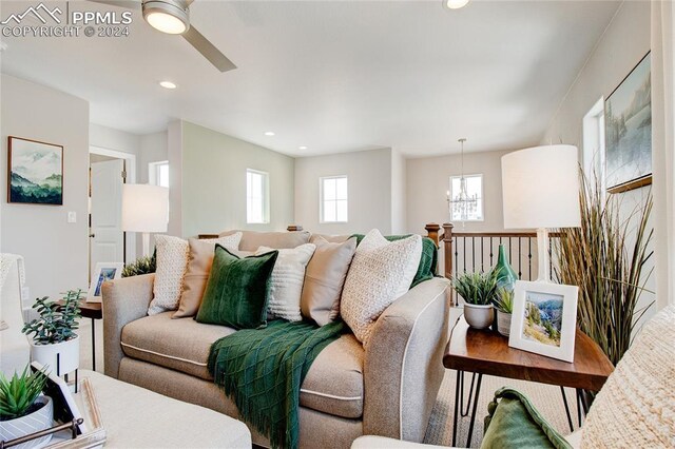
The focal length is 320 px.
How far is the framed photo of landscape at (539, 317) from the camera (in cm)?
117.4
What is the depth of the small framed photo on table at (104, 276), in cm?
217.4
